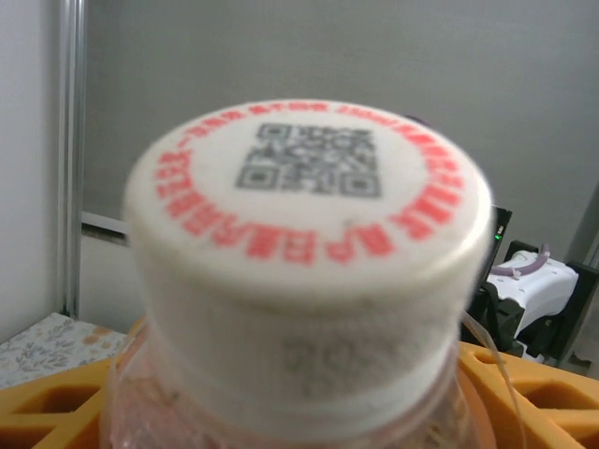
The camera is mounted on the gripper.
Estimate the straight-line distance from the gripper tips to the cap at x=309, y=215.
The gap is 55 millimetres.
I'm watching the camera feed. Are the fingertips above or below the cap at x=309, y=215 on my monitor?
In the photo, the fingertips are below the cap at x=309, y=215.
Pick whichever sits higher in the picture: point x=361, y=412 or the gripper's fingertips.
The gripper's fingertips are higher in the picture.
